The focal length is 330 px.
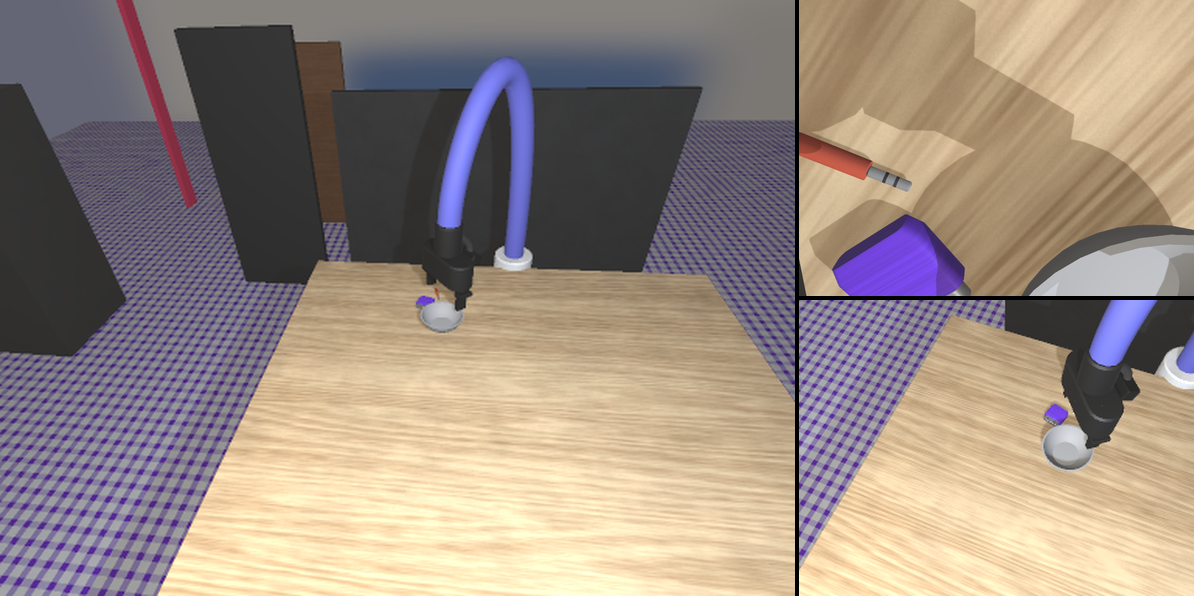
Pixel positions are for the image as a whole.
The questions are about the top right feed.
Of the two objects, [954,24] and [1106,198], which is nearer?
[954,24]

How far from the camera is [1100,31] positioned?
0.092m

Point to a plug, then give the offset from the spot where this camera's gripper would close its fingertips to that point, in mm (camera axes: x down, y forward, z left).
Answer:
[901,264], offset (7, 28, 35)

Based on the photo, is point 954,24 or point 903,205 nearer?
point 954,24

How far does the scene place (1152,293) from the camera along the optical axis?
122 mm

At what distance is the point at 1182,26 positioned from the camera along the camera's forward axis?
9.2 centimetres

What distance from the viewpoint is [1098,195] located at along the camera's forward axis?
0.365ft

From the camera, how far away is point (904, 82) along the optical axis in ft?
0.316

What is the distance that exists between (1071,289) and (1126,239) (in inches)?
1.82

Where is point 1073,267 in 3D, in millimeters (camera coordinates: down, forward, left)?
(31, 85, -20)

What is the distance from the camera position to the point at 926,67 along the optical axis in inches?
3.73

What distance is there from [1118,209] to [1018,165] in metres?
0.039

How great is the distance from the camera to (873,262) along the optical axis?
0.106 metres

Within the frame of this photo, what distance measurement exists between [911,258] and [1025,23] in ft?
0.261

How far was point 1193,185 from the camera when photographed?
11.1cm

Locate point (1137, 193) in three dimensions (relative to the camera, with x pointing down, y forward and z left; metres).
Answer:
(0.016, 0.111, -0.048)
